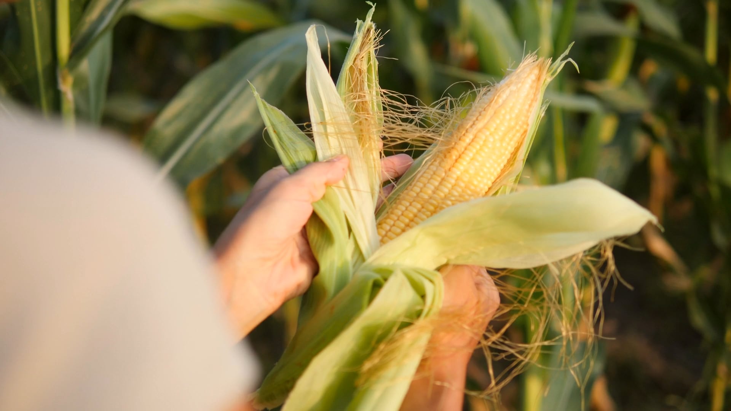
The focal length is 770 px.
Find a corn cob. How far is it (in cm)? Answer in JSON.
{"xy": [472, 150], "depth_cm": 45.1}
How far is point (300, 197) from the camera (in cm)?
40.1
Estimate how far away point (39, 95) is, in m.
0.485
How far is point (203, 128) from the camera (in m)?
0.560
